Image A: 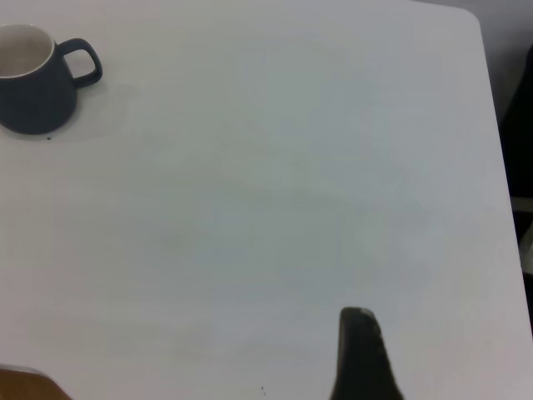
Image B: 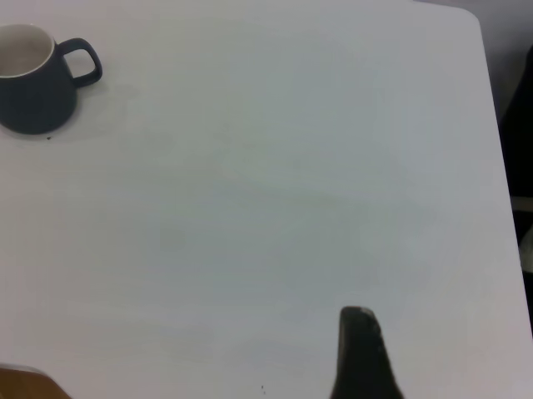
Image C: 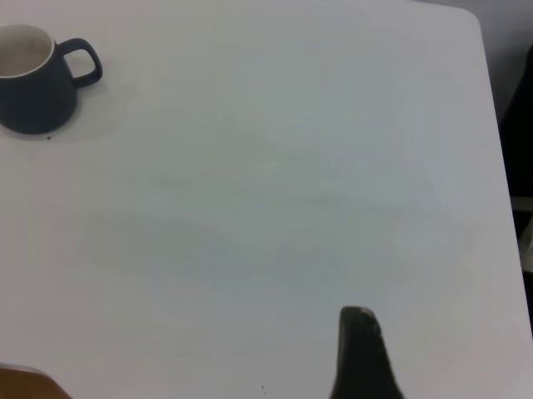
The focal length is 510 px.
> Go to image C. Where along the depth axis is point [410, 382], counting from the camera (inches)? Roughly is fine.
Maybe 18 inches.
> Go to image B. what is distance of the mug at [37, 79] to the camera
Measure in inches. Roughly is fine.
19 inches from the camera.
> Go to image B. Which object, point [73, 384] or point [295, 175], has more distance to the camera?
Point [295, 175] is further away.
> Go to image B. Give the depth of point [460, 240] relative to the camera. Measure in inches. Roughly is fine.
Estimated at 21 inches.
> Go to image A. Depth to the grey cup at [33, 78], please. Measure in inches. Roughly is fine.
It's 19 inches away.
